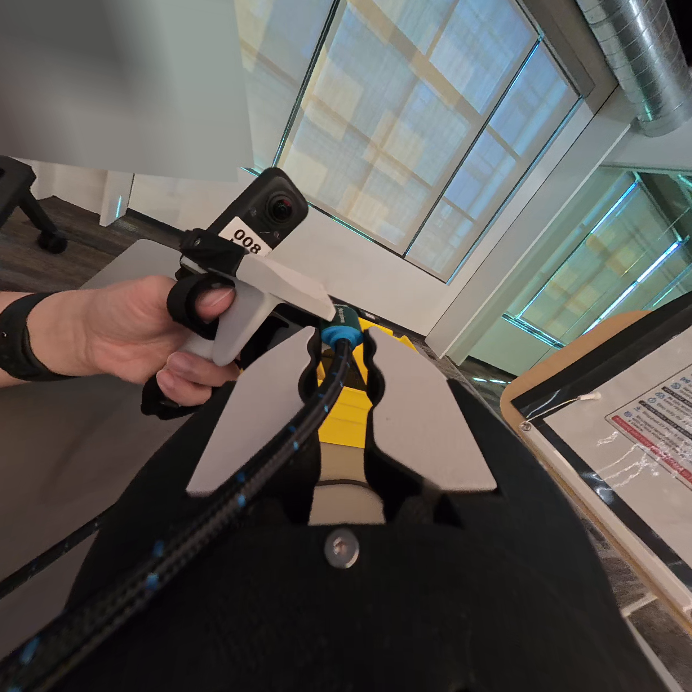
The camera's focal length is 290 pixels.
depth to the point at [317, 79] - 221.6 cm
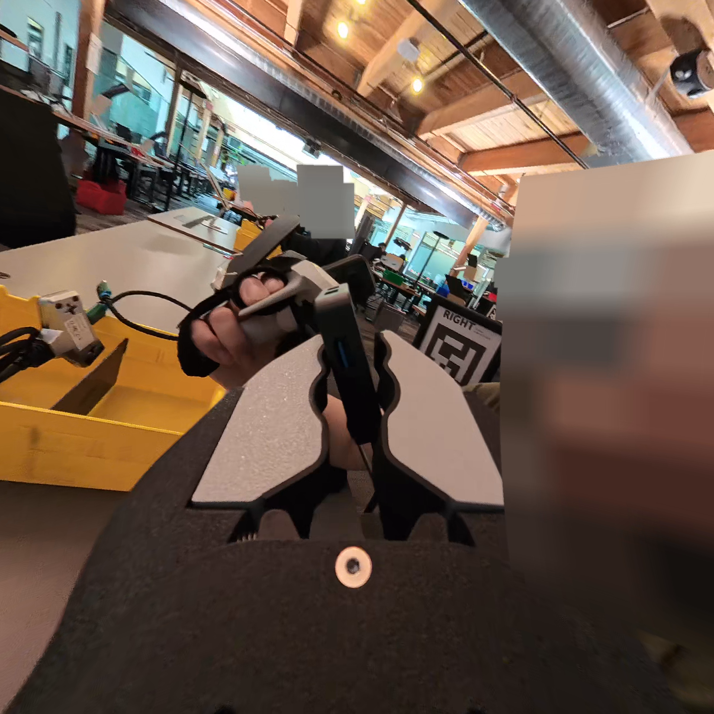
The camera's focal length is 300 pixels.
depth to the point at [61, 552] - 26.1 cm
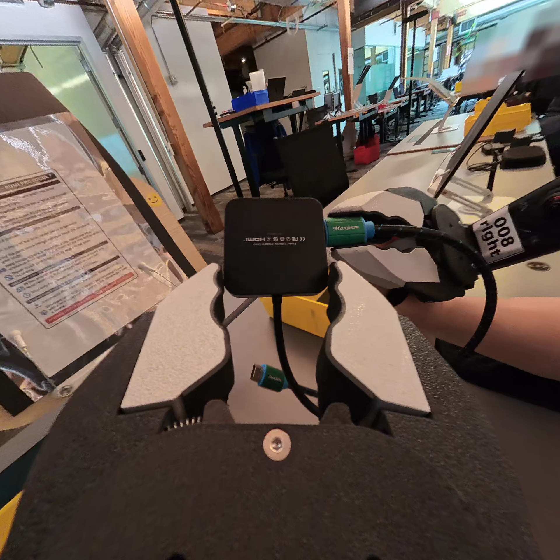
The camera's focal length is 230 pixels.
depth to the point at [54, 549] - 3.7 cm
